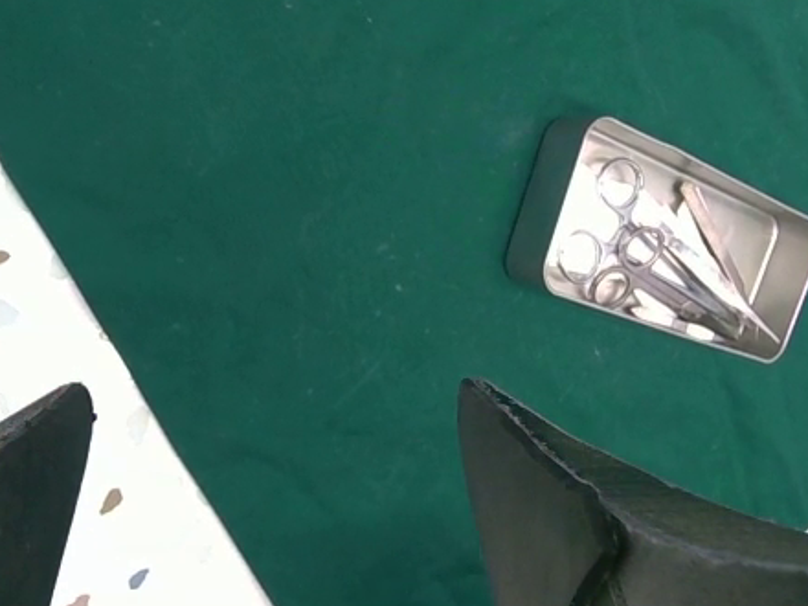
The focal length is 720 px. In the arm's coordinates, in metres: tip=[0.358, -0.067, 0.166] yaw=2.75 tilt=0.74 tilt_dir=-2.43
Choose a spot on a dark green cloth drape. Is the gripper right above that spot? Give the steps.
Dark green cloth drape: at (263, 63)
Where the gripper would land: (142, 265)
Error right in the picture ≈ 0.051 m
Error up in the picture ≈ 0.080 m
Picture right, in the arm's axes = (cos(yaw), sin(yaw)) = (cos(2.75), sin(2.75)) = (-0.924, 0.382)
Picture up, in the arm's axes = (-sin(yaw), cos(yaw)) = (-0.382, -0.924)
Move = error right · picture right + error up · picture up = 0.051 · (-0.924, 0.382) + 0.080 · (-0.382, -0.924) = (-0.078, -0.054) m
Goal = tip + move = (0.358, -0.067) + (-0.078, -0.054) = (0.280, -0.121) m
Length of the move = √((-0.078)² + (-0.054)²) = 0.095 m
Lined up (within 0.02 m)? 0.095 ≥ 0.02, so no
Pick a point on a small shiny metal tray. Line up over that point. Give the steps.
Small shiny metal tray: at (774, 243)
Where the gripper would land: (142, 265)
Error right in the picture ≈ 0.375 m
Error up in the picture ≈ -0.012 m (measured parallel to the ground, though from here the point appears above the landing spot)
Picture right, in the arm's axes = (cos(yaw), sin(yaw)) = (cos(2.75), sin(2.75)) = (-0.924, 0.382)
Picture up, in the arm's axes = (-sin(yaw), cos(yaw)) = (-0.382, -0.924)
Move = error right · picture right + error up · picture up = 0.375 · (-0.924, 0.382) + (-0.012) · (-0.382, -0.924) = (-0.342, 0.154) m
Goal = tip + move = (0.358, -0.067) + (-0.342, 0.154) = (0.016, 0.087) m
Length of the move = √((-0.342)² + 0.154²) = 0.375 m
Lined up already (within 0.02 m)? 0.375 ≥ 0.02, so no
